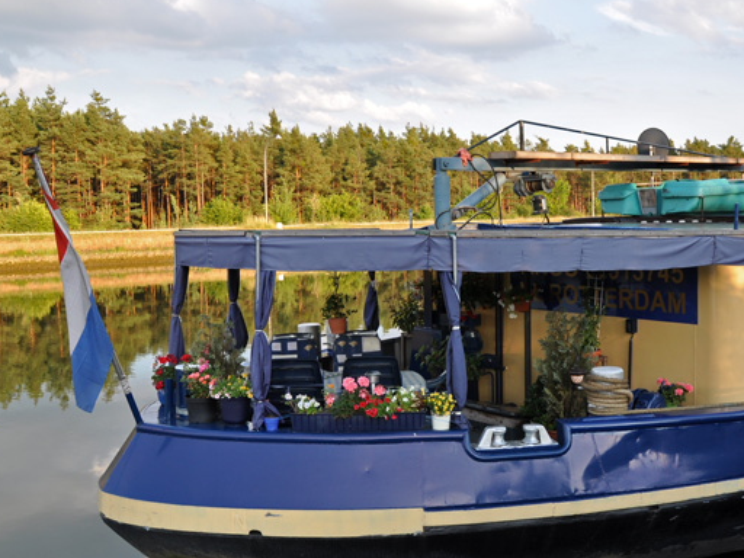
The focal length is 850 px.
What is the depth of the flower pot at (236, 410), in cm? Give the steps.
Endpoints: (219, 410), (251, 410)
Real size ≈ 26.0 cm
Size in pixels = 251 - 219 = 32 px
Depth = focal length × real size / size in pixels = 850 × 26.0 / 32 = 690.6 cm
